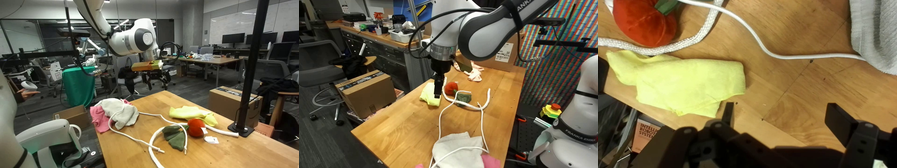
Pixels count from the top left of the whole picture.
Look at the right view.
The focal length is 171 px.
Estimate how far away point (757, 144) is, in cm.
9.0
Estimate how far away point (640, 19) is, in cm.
23.3
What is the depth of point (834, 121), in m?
0.144
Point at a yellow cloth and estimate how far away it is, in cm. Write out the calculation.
Pixel: (686, 84)
Edge pixels: (617, 79), (744, 92)
Size in pixels = sqrt((744 - 617)**2 + (92 - 79)**2) = 128 px
Real size ~ 21.6 cm
Depth = focal length * real size / size in pixels = 171 * 21.6 / 128 = 28.9 cm
